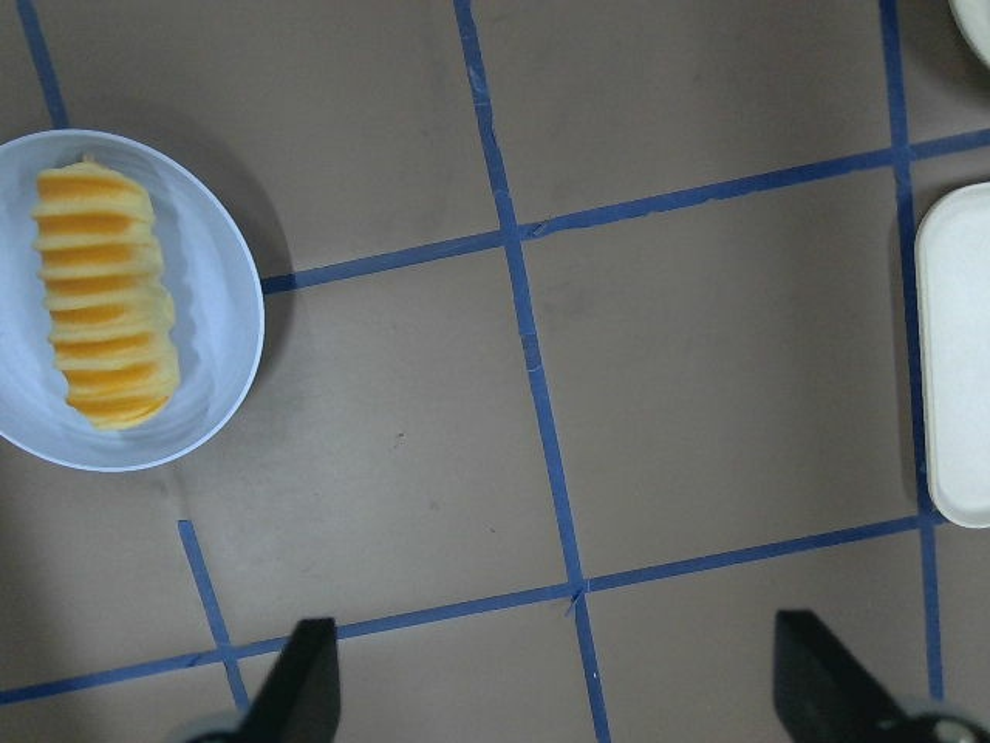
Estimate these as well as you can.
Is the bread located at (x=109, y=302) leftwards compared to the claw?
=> Yes
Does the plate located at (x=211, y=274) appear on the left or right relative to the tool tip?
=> Left
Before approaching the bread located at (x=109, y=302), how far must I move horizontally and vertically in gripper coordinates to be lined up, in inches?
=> Left 9.0in, up 2.7in
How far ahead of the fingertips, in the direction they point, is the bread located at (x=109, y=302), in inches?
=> About 9.7in
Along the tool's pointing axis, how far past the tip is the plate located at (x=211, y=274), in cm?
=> About 28.7cm
